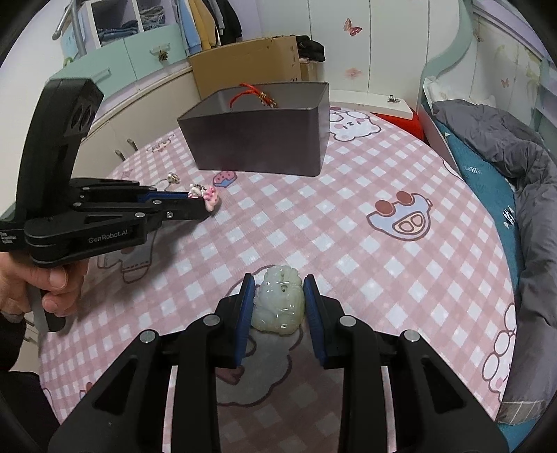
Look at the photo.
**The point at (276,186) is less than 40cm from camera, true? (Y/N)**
Y

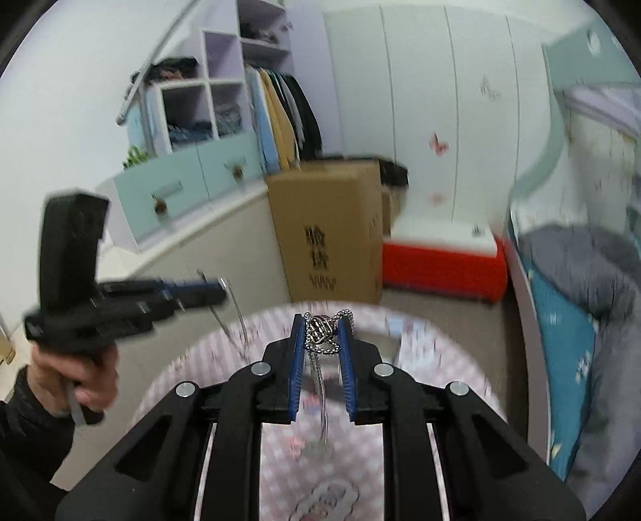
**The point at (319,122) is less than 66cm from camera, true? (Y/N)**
N

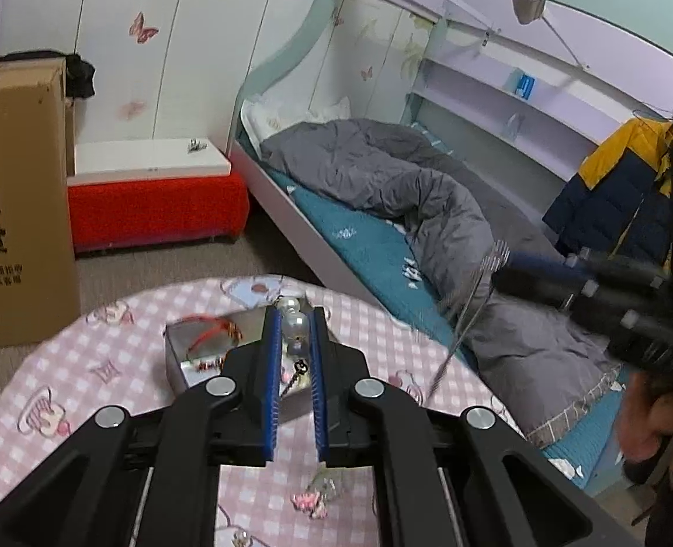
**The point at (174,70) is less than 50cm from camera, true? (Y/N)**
N

